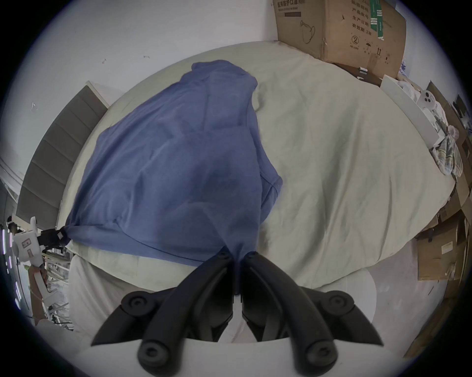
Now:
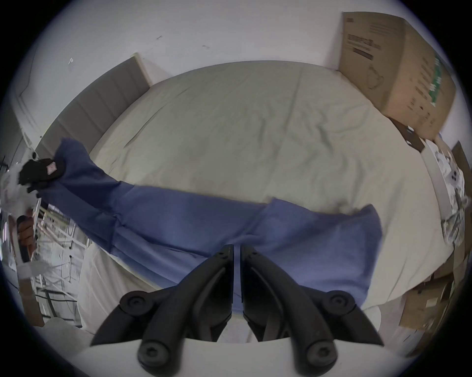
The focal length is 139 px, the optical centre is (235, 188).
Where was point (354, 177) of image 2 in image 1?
[276, 115]
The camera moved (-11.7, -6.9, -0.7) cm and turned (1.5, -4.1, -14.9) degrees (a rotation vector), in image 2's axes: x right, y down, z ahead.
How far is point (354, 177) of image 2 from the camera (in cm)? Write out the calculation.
Match in image 1: (276, 115)
Lens distortion: too large to triangulate
Estimated depth: about 20.2 cm
